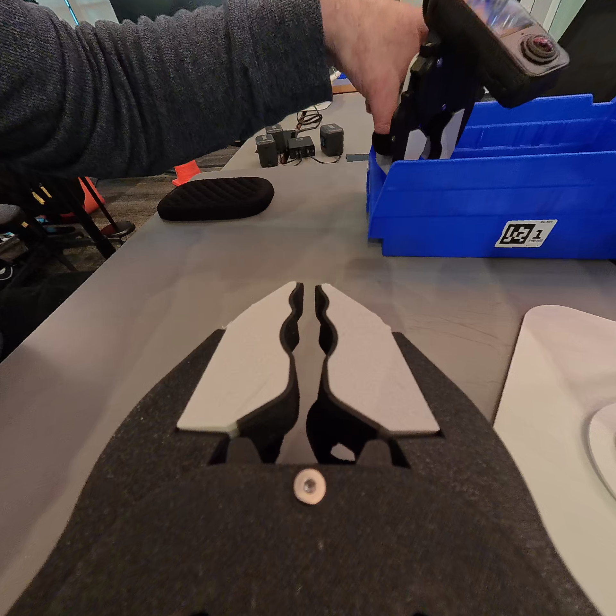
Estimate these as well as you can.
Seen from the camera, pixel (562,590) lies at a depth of 1.6 in.
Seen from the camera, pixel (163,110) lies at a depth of 10.8 in.
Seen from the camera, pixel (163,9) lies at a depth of 101.1 in.
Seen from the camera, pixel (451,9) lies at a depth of 7.5 in.
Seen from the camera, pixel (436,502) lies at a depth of 1.9 in.
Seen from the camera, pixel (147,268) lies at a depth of 12.6 in.
